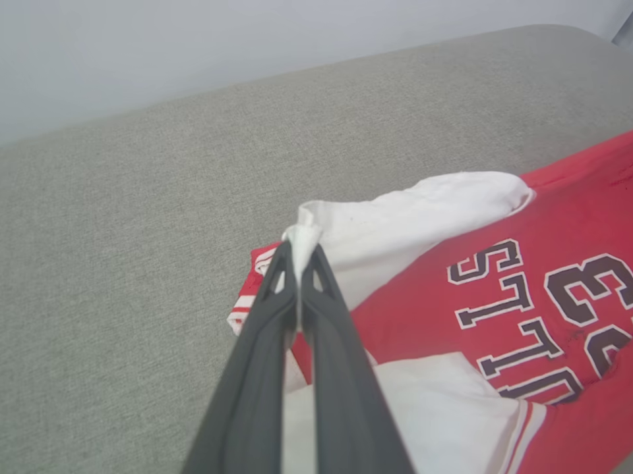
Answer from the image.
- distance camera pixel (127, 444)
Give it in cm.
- ~18.3 cm
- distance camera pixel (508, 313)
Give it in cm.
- ~23.2 cm
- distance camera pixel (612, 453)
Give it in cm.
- ~18.8 cm
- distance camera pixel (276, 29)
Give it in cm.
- ~50.3 cm
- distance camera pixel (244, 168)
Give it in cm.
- ~29.7 cm
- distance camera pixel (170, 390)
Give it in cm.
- ~19.7 cm
